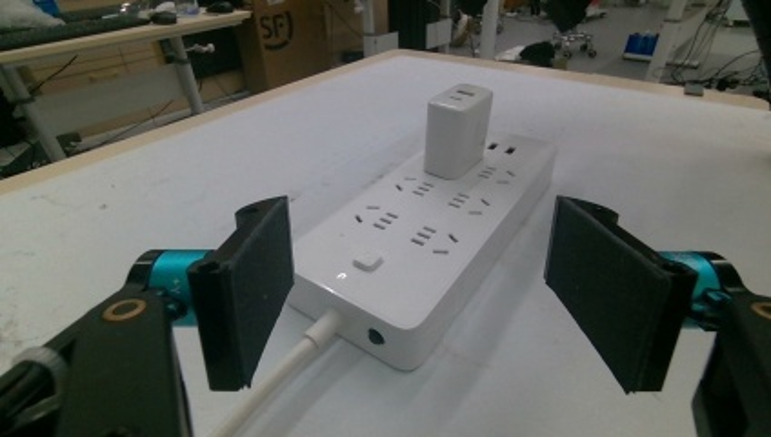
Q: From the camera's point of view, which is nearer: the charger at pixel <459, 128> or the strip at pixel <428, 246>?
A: The strip.
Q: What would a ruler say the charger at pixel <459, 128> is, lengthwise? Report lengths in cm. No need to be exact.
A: 6 cm.
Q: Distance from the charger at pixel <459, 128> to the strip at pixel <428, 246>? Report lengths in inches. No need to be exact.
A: 3 in.
